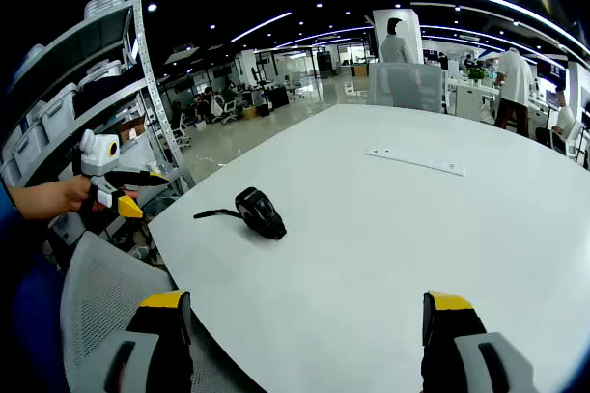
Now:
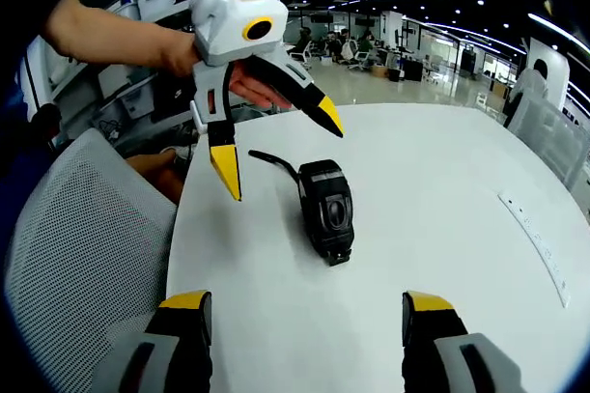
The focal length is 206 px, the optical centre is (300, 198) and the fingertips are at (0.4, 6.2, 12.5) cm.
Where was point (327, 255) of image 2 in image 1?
[274, 236]
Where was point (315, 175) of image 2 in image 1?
[245, 196]
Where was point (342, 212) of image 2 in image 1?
[268, 206]
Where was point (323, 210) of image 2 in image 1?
[258, 209]
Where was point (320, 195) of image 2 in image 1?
[253, 203]
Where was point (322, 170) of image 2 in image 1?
[247, 193]
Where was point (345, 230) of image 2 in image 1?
[274, 215]
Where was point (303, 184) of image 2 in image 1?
[242, 205]
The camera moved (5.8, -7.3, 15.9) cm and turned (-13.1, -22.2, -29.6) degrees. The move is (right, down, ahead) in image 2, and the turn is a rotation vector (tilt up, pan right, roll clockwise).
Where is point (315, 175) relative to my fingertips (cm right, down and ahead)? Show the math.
Match in image 1: (245, 196)
Lens distortion: small
Without the rotation = (245, 196) rotated by (13.1, 22.2, 29.6) degrees = (343, 143)
Shift in y = 143 - 175 = -32 px
Pixels from centre = 143 - 198 = -55 px
Depth = (focal length * move down - pixels from centre * move ahead) / shift = (206 * (-7.3) - (-55) * 15.9) / (-32) = (-1503.8 - (-874.5)) / (-32) = -629.3 / (-32) = 19.7 cm
Right of the camera = (x - centre x) * depth / focal length = (315 - 300) * 19.7 / 206 = 1.4 cm
Down from the camera = (y - centre y) * depth / focal length = (175 - 198) * 19.7 / 206 = -2.2 cm
From the fingertips = (right, down, depth) - fingertips = (1.4, -2.2, 19.7) - (0.4, 6.2, 12.5) = (1.0, -8.4, 7.2) cm
If I closed now, would that point be between the fingertips? no
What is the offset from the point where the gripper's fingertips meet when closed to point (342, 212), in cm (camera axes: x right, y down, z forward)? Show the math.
Match in image 1: (268, 206)
Lens distortion: small
Without the rotation = (268, 206) rotated by (13.1, 22.2, 29.6) degrees = (359, 163)
Shift in y = 163 - 212 = -49 px
Pixels from centre = 163 - 198 = -35 px
Depth = (focal length * move down - pixels from centre * move ahead) / shift = (206 * (-7.3) - (-35) * 15.9) / (-49) = (-1503.8 - (-556.5)) / (-49) = -947.3 / (-49) = 19.3 cm
Right of the camera = (x - centre x) * depth / focal length = (342 - 300) * 19.3 / 206 = 3.9 cm
Down from the camera = (y - centre y) * depth / focal length = (212 - 198) * 19.3 / 206 = 1.3 cm
From the fingertips = (right, down, depth) - fingertips = (3.9, 1.3, 19.3) - (0.4, 6.2, 12.5) = (3.5, -4.9, 6.8) cm
If I closed now, would that point be between the fingertips? no
